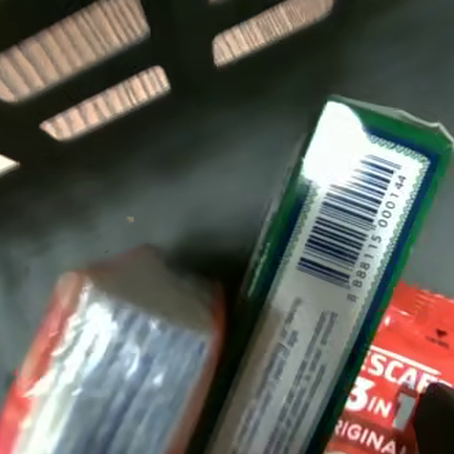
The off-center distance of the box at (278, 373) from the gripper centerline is 0.016 meters to the right.
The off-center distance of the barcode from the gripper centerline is 0.028 meters to the right.
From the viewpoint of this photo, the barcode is 0.078 meters away.
